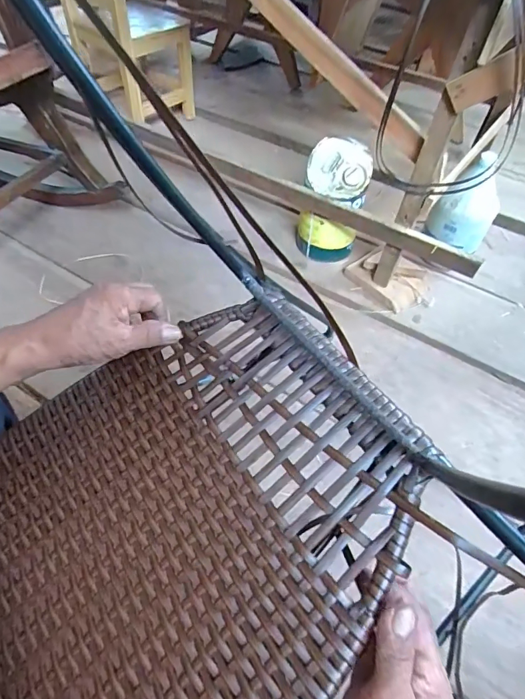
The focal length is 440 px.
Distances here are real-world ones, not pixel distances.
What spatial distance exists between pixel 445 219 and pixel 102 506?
109.6 cm

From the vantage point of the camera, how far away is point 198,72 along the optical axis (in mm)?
1940

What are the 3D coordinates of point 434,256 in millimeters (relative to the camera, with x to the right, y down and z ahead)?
(389, -211, 991)

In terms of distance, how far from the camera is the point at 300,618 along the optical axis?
0.290 meters

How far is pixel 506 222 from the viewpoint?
52.75 inches

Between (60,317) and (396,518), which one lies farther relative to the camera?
(60,317)

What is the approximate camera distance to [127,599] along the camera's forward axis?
1.107ft

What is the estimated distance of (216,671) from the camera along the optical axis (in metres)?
0.297

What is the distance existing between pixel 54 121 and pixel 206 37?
137.5cm

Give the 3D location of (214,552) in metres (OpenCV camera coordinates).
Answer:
(-0.036, 0.151, 0.326)

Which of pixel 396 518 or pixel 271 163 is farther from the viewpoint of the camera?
pixel 271 163

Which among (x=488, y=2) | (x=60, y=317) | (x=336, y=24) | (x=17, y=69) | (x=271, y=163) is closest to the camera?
(x=60, y=317)

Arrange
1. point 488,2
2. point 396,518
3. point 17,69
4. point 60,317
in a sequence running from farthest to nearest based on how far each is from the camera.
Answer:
1. point 17,69
2. point 488,2
3. point 60,317
4. point 396,518

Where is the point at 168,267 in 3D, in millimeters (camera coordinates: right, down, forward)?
(-274, -239, 1270)

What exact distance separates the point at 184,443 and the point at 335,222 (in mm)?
908

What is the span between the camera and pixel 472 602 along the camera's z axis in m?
0.512

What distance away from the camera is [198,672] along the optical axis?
301 millimetres

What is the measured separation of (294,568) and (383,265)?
0.939 metres

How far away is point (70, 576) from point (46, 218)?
121.9 cm

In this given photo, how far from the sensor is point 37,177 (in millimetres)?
1164

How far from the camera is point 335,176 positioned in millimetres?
1082

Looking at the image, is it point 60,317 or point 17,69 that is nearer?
point 60,317

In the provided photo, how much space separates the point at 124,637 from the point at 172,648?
0.137 feet
